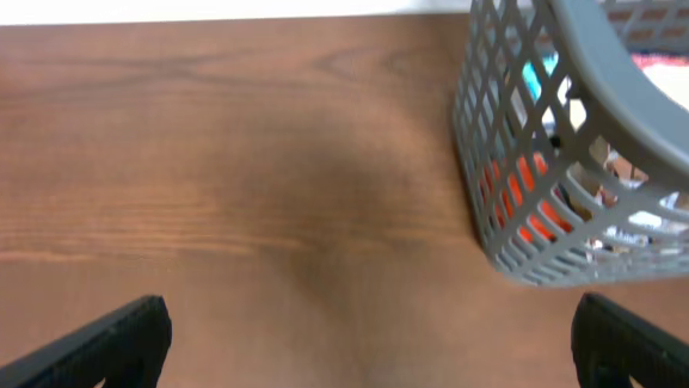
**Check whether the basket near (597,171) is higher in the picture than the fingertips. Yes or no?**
Yes.

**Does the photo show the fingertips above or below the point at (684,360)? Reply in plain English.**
The fingertips appear above the point at (684,360) in the photo.

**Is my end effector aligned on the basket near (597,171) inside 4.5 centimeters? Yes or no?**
No.

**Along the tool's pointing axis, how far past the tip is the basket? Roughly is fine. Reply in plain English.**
Estimated 9 centimeters.

